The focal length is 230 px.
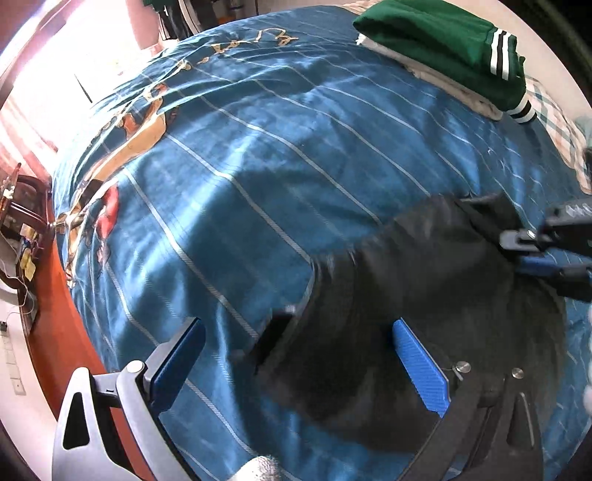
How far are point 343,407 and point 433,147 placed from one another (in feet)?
0.92

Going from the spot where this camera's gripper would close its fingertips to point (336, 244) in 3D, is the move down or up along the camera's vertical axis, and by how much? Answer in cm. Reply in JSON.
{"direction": "up", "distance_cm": 3.8}

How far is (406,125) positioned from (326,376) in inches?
10.98

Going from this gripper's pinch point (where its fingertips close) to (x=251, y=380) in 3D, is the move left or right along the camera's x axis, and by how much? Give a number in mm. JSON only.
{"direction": "left", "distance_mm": 30}

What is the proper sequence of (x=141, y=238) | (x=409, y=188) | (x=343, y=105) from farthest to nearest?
(x=343, y=105) → (x=409, y=188) → (x=141, y=238)

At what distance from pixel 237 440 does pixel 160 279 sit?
0.441 ft

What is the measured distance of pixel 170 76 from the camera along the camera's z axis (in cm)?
26.0

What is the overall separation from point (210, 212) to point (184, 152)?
94 millimetres

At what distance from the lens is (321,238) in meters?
0.17

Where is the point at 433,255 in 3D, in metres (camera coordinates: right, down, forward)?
(0.101, 0.005, 0.147)

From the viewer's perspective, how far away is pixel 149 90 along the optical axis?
24.7 cm

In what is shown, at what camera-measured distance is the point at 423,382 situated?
70mm

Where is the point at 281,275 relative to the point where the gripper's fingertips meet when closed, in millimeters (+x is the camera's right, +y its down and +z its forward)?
(-11, -16, 28)

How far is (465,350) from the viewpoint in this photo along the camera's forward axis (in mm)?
120

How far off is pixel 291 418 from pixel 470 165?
329 millimetres

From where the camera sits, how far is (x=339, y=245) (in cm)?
16.8

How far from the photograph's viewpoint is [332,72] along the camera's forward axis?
261 mm

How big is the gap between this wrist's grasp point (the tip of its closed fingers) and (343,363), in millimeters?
46

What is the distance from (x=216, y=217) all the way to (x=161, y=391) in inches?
5.40

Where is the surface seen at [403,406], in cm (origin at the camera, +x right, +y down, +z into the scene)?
(7.1, 10.4, 11.1)

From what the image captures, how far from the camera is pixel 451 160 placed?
8.37 inches

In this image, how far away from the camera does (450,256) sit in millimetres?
146

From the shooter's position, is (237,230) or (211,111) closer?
(237,230)

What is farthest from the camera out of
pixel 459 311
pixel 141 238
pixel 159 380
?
pixel 141 238

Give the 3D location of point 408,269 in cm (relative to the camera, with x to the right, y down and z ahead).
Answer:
(7.8, 1.4, 14.3)

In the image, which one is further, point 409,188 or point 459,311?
point 409,188
